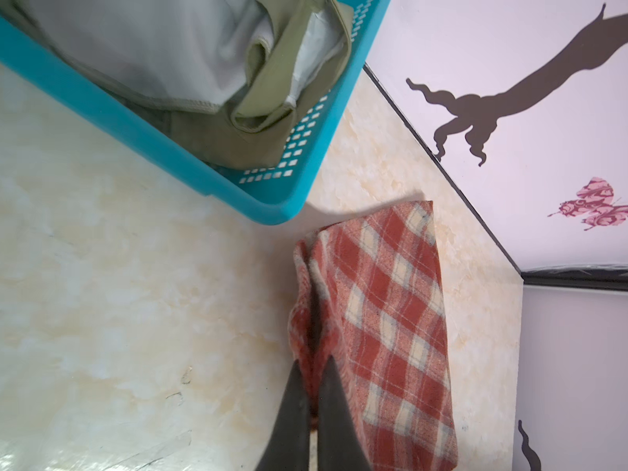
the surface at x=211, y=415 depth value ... 9.7 inches
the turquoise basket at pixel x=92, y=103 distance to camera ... 4.8 inches
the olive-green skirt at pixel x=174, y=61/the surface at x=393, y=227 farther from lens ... the surface at x=393, y=227
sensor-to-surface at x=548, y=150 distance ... 19.5 inches
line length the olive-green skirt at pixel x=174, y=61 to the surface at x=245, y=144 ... 3.0 inches
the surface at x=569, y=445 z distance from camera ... 25.3 inches
